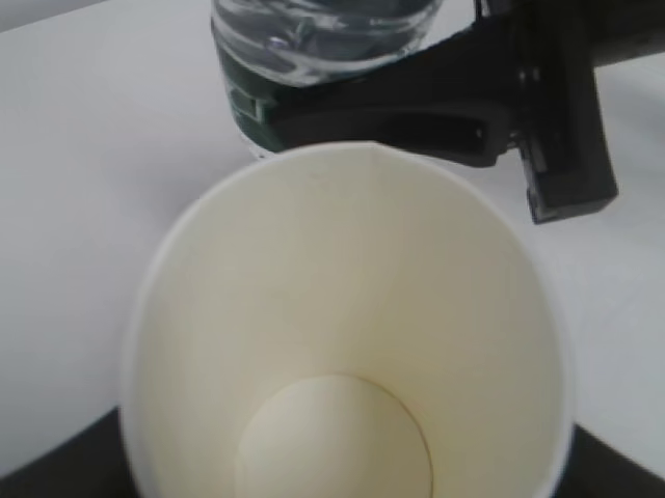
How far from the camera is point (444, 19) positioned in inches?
16.25

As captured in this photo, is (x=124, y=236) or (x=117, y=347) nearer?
(x=117, y=347)

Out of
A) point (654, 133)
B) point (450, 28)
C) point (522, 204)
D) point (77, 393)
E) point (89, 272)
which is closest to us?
point (77, 393)

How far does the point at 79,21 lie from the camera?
373mm

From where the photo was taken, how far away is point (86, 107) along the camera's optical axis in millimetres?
309

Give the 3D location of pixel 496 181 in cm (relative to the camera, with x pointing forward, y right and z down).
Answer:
(29.4, 9.4, -2.9)

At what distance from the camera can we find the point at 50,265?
0.234m

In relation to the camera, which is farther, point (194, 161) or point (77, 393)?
point (194, 161)

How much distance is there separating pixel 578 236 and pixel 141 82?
0.904 feet

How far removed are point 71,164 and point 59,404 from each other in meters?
0.136

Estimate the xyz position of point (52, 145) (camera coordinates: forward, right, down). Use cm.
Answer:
(28.5, -15.5, -4.8)

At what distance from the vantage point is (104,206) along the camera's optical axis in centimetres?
25.9

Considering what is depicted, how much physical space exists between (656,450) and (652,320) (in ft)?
0.208

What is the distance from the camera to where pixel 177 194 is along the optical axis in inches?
10.54

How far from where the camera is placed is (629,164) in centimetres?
31.2

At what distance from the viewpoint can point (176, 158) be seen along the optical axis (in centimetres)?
28.6

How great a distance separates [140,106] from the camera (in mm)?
313

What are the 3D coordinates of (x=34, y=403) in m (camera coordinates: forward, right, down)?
(0.194, -0.112, 0.064)

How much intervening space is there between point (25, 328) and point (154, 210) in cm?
7.8

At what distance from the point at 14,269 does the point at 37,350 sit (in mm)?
46

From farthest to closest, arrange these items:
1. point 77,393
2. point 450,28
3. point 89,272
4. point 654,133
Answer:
point 450,28 > point 654,133 > point 89,272 > point 77,393

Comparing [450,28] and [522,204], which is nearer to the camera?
[522,204]

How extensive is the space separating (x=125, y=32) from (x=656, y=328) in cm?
37.2
